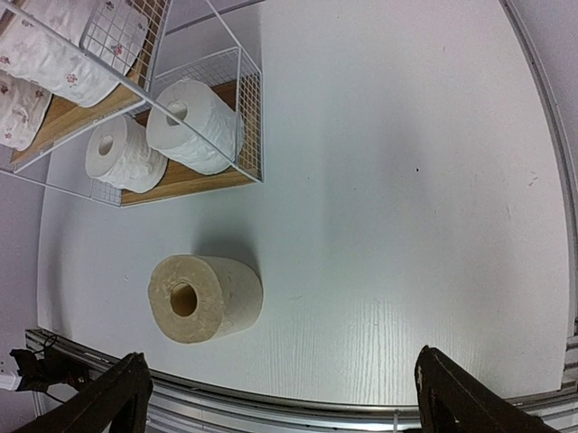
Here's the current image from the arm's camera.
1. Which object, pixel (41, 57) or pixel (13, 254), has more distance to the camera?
pixel (13, 254)
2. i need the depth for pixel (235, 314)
346 millimeters
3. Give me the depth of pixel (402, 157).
387 millimeters
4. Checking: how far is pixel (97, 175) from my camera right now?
425 millimeters
